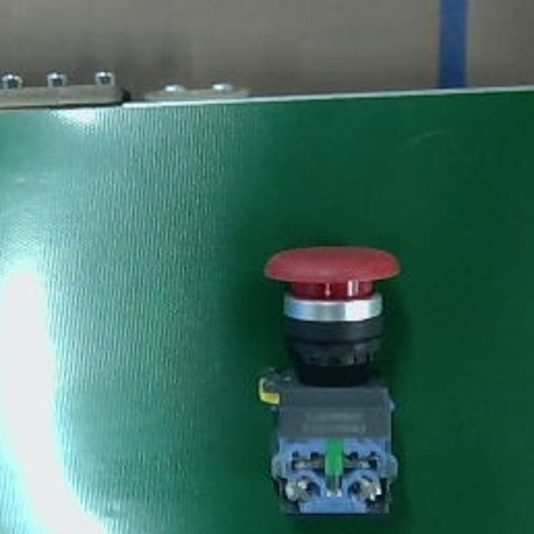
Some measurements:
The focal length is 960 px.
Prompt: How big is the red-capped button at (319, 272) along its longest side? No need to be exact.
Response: 4 centimeters

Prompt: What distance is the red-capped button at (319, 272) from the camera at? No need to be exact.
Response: 28 centimeters

